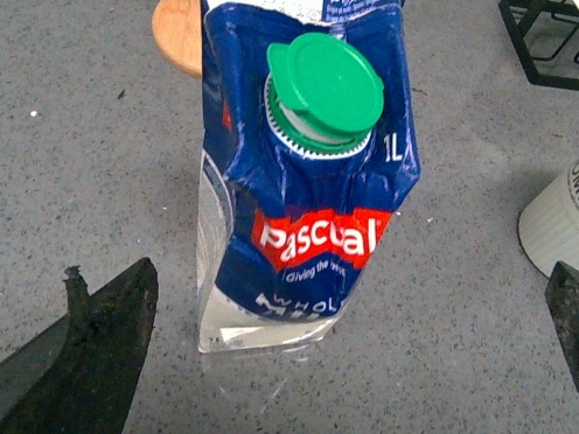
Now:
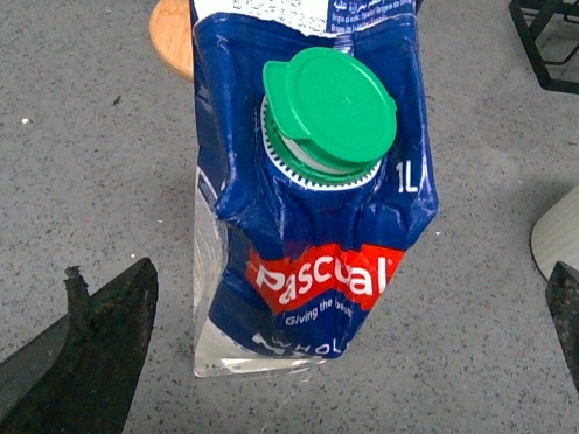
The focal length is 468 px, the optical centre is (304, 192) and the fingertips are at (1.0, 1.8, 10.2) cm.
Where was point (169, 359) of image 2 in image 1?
[175, 337]
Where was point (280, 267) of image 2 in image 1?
[282, 225]
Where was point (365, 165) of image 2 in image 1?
[356, 135]
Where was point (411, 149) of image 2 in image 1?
[397, 123]
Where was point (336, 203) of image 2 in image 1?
[331, 171]
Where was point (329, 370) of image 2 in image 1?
[326, 347]
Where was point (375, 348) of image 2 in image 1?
[369, 326]
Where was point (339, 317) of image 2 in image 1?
[334, 278]
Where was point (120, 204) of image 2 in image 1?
[126, 192]
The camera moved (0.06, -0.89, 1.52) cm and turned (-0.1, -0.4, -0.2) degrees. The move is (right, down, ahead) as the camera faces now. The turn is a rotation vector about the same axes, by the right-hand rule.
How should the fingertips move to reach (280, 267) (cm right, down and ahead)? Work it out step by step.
Same point in image 1: (282, 225)
Lens distortion: small
Without the rotation = (282, 225) rotated by (0.1, 0.4, 0.2) degrees = (285, 224)
Parallax in y = 224 - 267 = -43 px
Pixels from centre = 224 - 192 = 32 px
Depth = (focal length * move down - pixels from centre * move ahead) / parallax = (468 * (-0.89) - 32 * 1.52) / (-43) = (-416.52 - 48.64) / (-43) = -465.16 / (-43) = 10.8 cm
Right of the camera = (x - centre x) * depth / focal length = (280 - 304) * 10.8 / 468 = -0.6 cm
Down from the camera = (y - centre y) * depth / focal length = (267 - 192) * 10.8 / 468 = 1.7 cm
From the fingertips = (right, down, depth) - fingertips = (-0.6, 1.7, 10.8) - (1.0, 1.8, 10.2) = (-1.6, -0.1, 0.6) cm
Between the fingers? maybe
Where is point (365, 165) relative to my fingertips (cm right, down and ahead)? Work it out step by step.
Same point in image 1: (356, 135)
Lens distortion: small
Without the rotation = (356, 135) rotated by (0.1, 0.4, 0.2) degrees = (360, 134)
Parallax in y = 134 - 165 = -31 px
Pixels from centre = 134 - 192 = -58 px
Depth = (focal length * move down - pixels from centre * move ahead) / parallax = (468 * (-0.89) - (-58) * 1.52) / (-31) = (-416.52 - (-88.16)) / (-31) = -328.36 / (-31) = 10.6 cm
Right of the camera = (x - centre x) * depth / focal length = (365 - 304) * 10.6 / 468 = 1.4 cm
Down from the camera = (y - centre y) * depth / focal length = (165 - 192) * 10.6 / 468 = -0.6 cm
From the fingertips = (right, down, depth) - fingertips = (1.4, -0.6, 10.6) - (1.0, 1.8, 10.2) = (0.4, -2.4, 0.4) cm
Between the fingers? no
